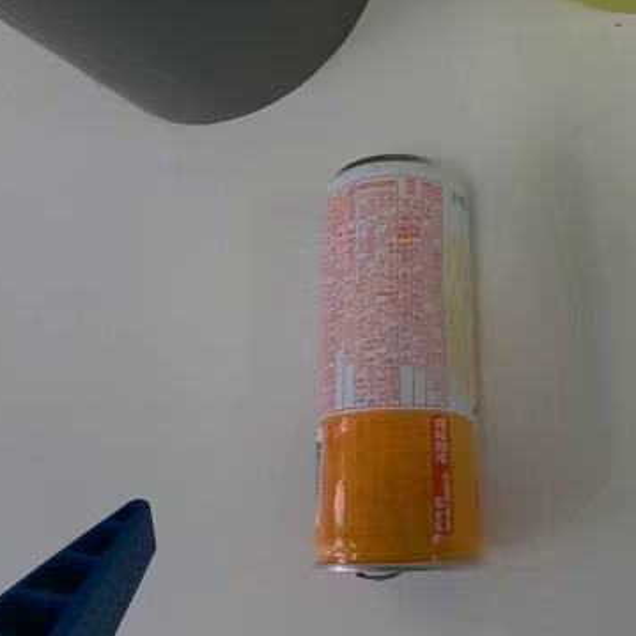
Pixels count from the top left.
the can at (395, 438) width: 5.0 cm
longest extent of the can at (395, 438): 13.0 cm
depth of the can at (395, 438): 20.4 cm
